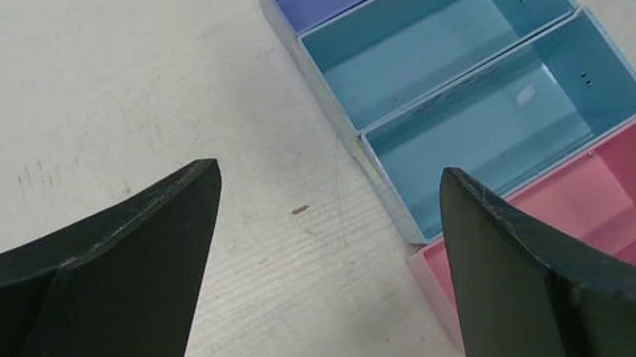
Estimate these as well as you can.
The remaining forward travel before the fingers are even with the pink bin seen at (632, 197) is 0.107m.
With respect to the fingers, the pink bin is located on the right.
